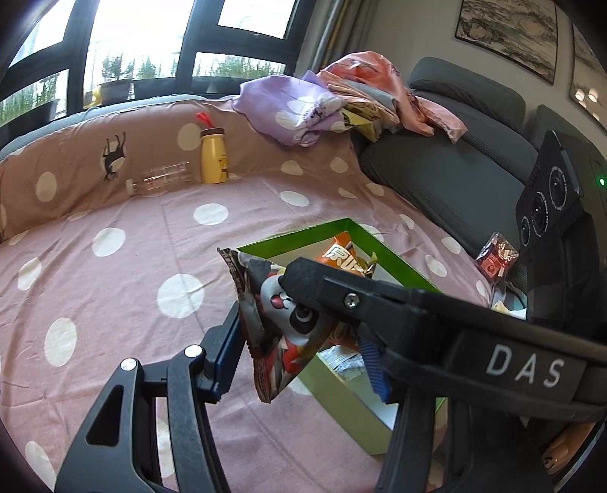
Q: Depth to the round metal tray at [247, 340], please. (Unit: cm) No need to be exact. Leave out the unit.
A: Round metal tray not visible
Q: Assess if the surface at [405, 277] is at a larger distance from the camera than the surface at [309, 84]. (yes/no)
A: No
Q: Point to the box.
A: [398, 265]
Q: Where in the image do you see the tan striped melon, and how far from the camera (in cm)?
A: Tan striped melon not visible
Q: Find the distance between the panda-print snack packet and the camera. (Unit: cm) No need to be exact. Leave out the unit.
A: 9
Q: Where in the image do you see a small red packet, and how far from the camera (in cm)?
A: [497, 258], 48cm
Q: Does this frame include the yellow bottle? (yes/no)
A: Yes
